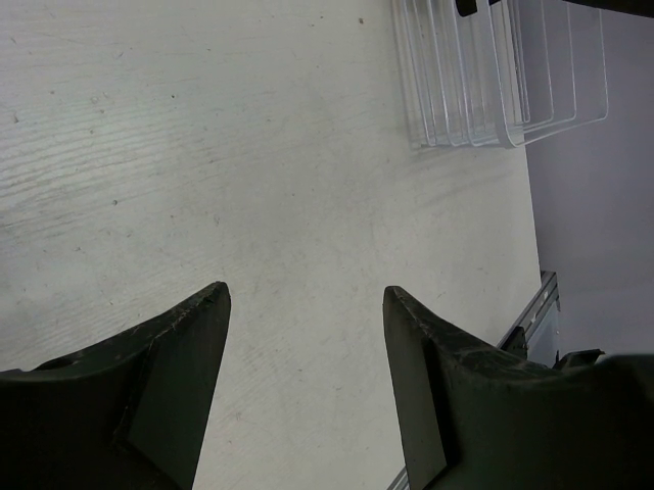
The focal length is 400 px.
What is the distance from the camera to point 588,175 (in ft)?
2.273

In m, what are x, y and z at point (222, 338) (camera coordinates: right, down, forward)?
(-0.034, 0.031, 0.139)

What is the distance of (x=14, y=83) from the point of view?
0.207 m

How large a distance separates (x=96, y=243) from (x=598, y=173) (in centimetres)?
76.6

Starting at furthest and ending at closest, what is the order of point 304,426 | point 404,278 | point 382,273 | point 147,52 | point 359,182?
point 404,278 > point 382,273 > point 359,182 > point 304,426 > point 147,52

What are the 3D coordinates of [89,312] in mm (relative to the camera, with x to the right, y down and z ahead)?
(-136, 38, 235)

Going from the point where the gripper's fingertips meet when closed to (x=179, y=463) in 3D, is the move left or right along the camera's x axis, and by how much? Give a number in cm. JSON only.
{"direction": "left", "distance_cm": 2.9}

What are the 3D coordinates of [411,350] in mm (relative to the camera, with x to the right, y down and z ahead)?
(23, 26, 101)

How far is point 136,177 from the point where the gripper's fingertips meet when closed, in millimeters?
161

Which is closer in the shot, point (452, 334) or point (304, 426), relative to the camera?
point (452, 334)

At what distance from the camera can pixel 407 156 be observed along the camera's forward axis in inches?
17.70

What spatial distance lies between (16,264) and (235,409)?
17.8cm

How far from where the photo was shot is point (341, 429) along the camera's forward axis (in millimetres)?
389

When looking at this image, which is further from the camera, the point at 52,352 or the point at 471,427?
the point at 52,352

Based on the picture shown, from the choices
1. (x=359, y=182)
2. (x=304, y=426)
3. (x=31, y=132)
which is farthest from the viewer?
(x=359, y=182)

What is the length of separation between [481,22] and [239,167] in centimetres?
24.8

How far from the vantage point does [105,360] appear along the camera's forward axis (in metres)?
0.078

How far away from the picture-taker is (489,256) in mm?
606

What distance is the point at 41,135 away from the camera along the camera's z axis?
21.5cm

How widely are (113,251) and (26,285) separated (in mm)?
48

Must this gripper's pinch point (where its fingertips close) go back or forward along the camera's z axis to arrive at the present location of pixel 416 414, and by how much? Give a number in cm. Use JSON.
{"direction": "back", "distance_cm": 5.2}

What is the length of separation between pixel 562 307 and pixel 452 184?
0.500m

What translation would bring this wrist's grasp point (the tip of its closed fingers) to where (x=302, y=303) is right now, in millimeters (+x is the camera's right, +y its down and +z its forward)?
(-9, 31, 201)

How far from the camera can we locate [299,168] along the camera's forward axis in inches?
13.47

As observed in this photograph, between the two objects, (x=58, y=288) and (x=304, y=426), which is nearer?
(x=58, y=288)

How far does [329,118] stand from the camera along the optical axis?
365mm

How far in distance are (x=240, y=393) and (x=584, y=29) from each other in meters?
0.720
